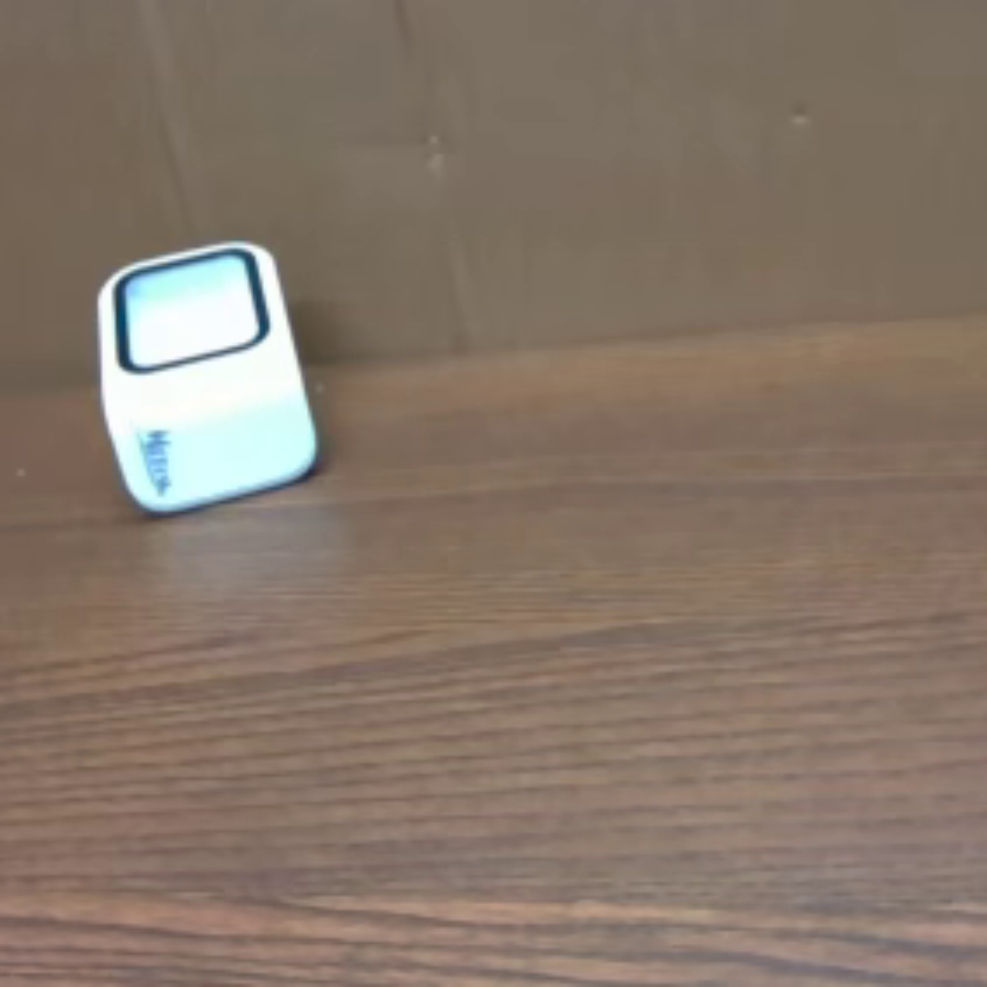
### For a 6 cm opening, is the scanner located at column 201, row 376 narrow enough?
No

